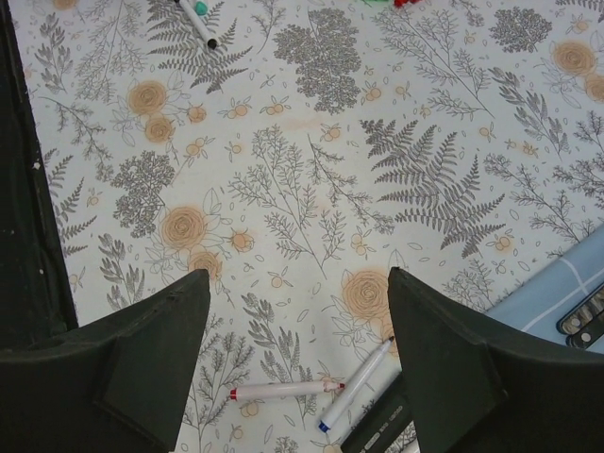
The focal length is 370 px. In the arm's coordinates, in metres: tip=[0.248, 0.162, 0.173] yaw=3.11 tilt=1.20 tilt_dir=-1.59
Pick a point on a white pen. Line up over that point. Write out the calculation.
White pen: at (360, 379)
Where the gripper would land: (307, 318)
Error right in the picture ≈ 0.040 m
Error up in the picture ≈ -0.046 m
Picture right, in the arm's axes = (cos(yaw), sin(yaw)) = (cos(3.11), sin(3.11)) = (-1.000, 0.032)
Picture up, in the arm's axes = (-sin(yaw), cos(yaw)) = (-0.032, -1.000)
Move = error right × picture right + error up × picture up = 0.040 × (-1.000, 0.032) + (-0.046) × (-0.032, -1.000) = (-0.039, 0.047) m
Target = tip + move = (0.248, 0.162) + (-0.039, 0.047) = (0.209, 0.209) m
Distance to move = √((-0.039)² + 0.047²) = 0.061 m
Lined up before moving (within 0.02 m)? 0.061 ≥ 0.02, so no
